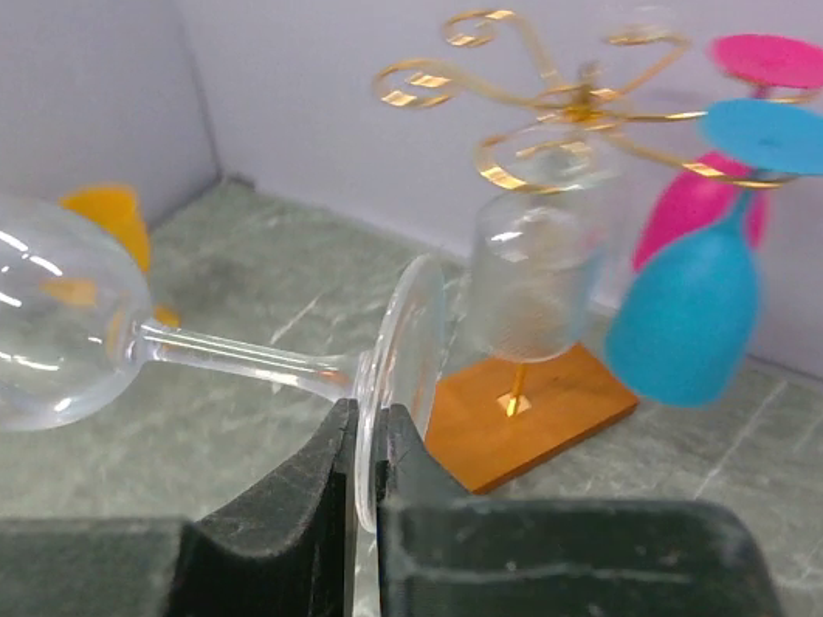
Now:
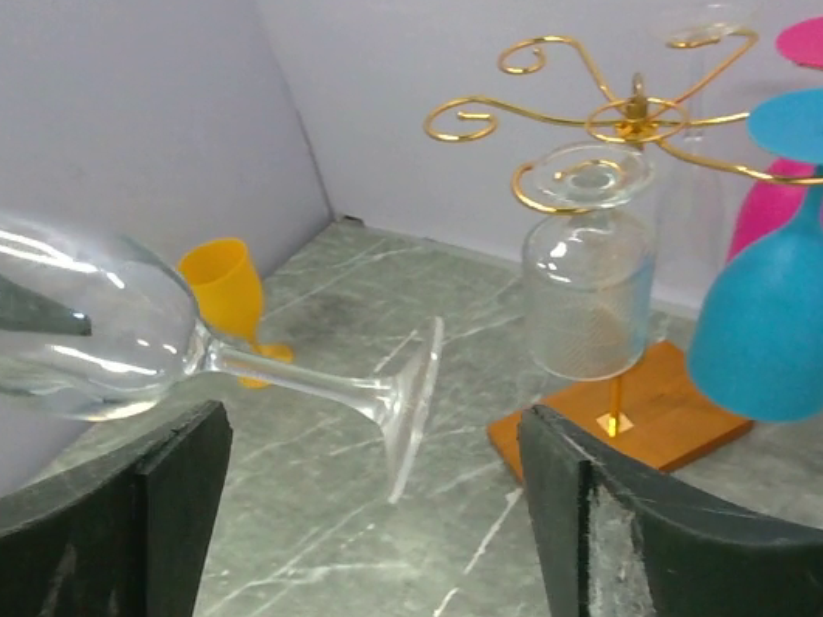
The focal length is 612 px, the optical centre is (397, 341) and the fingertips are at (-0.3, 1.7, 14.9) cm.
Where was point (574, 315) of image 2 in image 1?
[519, 296]
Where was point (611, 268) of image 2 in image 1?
[561, 252]
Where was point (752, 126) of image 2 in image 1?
[705, 126]
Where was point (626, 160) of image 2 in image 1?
[587, 145]
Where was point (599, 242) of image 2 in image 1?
[551, 225]
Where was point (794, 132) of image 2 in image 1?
[740, 136]
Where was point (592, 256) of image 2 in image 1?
[544, 238]
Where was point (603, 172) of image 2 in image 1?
[564, 155]
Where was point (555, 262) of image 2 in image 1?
[507, 241]
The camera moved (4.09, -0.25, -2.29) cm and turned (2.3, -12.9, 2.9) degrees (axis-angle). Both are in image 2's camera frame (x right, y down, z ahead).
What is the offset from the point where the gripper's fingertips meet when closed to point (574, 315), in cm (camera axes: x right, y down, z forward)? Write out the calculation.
In image 1: (519, 296)
Lens distortion: small
Without the rotation = (519, 296) rotated by (-2.3, 12.9, -2.9) degrees = (669, 308)
Disparity in x = 669 - 574 = 95 px
Pixels from centre = 669 - 397 = 272 px
Depth = (focal length * move right - pixels from centre * move ahead) / disparity = (612 * 4.09 - 272 * (-2.29)) / 95 = (2503.08 - (-622.88)) / 95 = 3125.96 / 95 = 32.9 cm
Right of the camera = (x - centre x) * depth / focal length = (574 - 397) * 32.9 / 612 = 9.5 cm
Down from the camera = (y - centre y) * depth / focal length = (315 - 341) * 32.9 / 612 = -1.4 cm
From the fingertips = (right, down, depth) - fingertips = (9.5, -1.4, 32.9) - (-0.3, 1.7, 14.9) = (9.8, -3.1, 18.0) cm
Between the fingers? no
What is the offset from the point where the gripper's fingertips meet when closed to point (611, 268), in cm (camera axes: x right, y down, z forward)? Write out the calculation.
In image 1: (561, 252)
Lens distortion: small
Without the rotation = (561, 252) rotated by (-2.3, 12.9, -2.9) degrees = (715, 258)
Disparity in x = 715 - 611 = 104 px
Pixels from centre = 715 - 397 = 318 px
Depth = (focal length * move right - pixels from centre * move ahead) / disparity = (612 * 4.09 - 318 * (-2.29)) / 104 = (2503.08 - (-728.22)) / 104 = 3231.3 / 104 = 31.1 cm
Right of the camera = (x - centre x) * depth / focal length = (611 - 397) * 31.1 / 612 = 10.9 cm
Down from the camera = (y - centre y) * depth / focal length = (268 - 341) * 31.1 / 612 = -3.7 cm
From the fingertips = (right, down, depth) - fingertips = (10.9, -3.7, 31.1) - (-0.3, 1.7, 14.9) = (11.2, -5.4, 16.2) cm
Between the fingers? no
